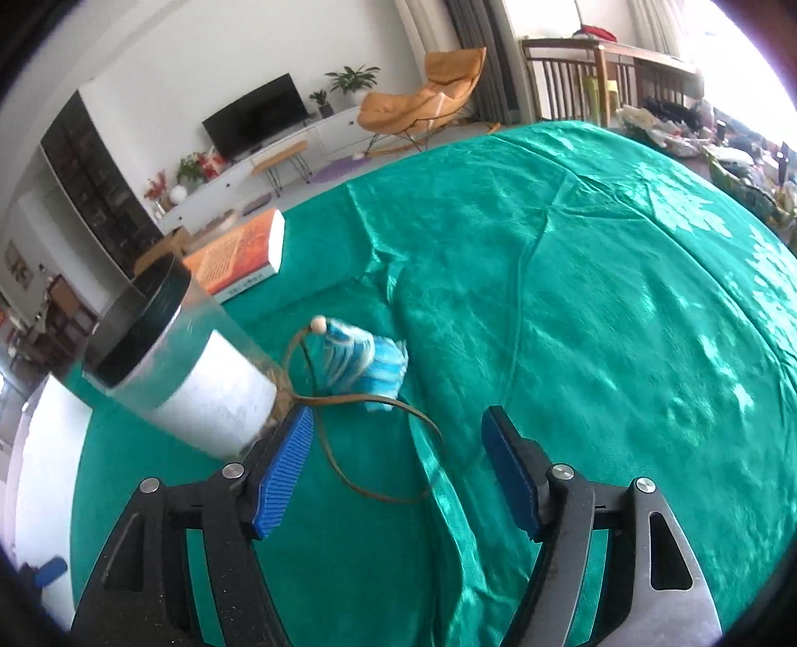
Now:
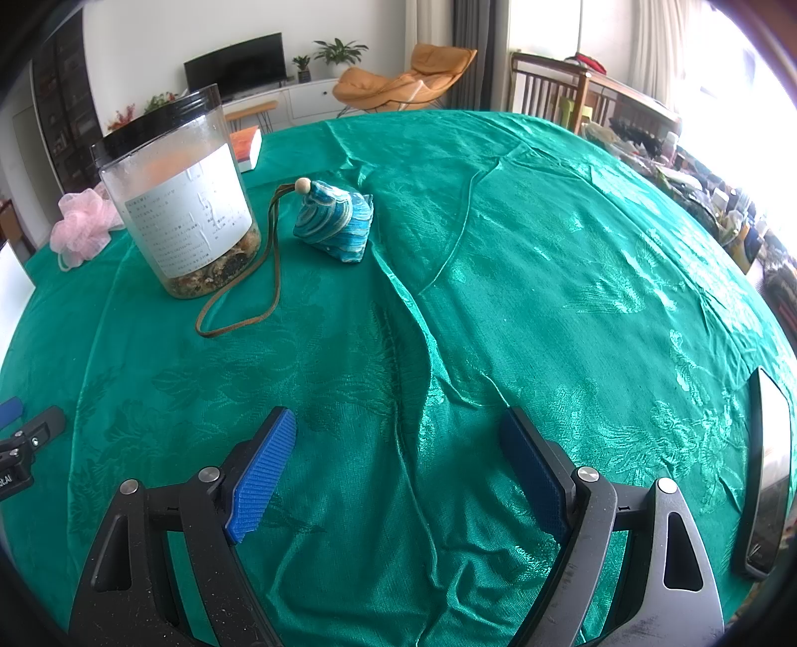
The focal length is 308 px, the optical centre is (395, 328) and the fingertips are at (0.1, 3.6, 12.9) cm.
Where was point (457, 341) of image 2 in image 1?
[498, 536]
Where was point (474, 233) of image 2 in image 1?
[527, 366]
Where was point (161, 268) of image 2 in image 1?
[202, 452]
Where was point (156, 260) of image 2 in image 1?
[195, 448]
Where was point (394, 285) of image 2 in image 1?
[431, 482]
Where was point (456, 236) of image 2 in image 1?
[505, 379]
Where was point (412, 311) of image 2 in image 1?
[447, 516]
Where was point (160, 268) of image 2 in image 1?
[201, 450]
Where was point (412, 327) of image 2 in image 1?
[447, 537]
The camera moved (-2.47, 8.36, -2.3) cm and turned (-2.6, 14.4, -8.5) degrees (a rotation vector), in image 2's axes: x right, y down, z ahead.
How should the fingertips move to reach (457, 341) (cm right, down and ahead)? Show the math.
Same point in image 1: (498, 536)
Lens distortion: too large to triangulate
Depth by eye ≈ 13.8 cm
Right of the camera = (x - centre x) × depth / focal length = (457 - 395) × 13.8 / 308 = 2.8 cm
Down from the camera = (y - centre y) × depth / focal length = (341 - 328) × 13.8 / 308 = 0.6 cm
From the fingertips = (right, down, depth) - fingertips = (2.8, 0.6, 13.8) - (0.1, 3.6, 12.9) = (2.7, -3.0, 0.9) cm
Is that point where the fingertips would close? no
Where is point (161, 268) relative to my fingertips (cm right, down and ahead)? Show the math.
Same point in image 1: (202, 452)
Lens distortion: too large to triangulate
Depth by eye ≈ 14.1 cm
Right of the camera ≈ -13.8 cm
Down from the camera ≈ -3.6 cm
From the fingertips = (right, down, depth) - fingertips = (-13.8, -3.6, 14.1) - (0.1, 3.6, 12.9) = (-13.9, -7.2, 1.2) cm
Is that point where the fingertips would close? no
